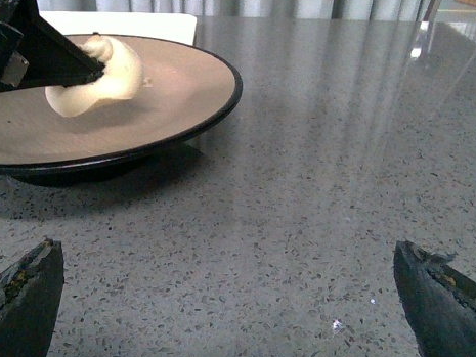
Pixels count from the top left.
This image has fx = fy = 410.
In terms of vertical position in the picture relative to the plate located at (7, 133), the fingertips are further down.
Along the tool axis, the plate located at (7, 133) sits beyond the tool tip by 16.5 cm.
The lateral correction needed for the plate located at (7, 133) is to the left.
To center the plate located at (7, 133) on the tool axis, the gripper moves 12.7 cm left and 4.9 cm down.
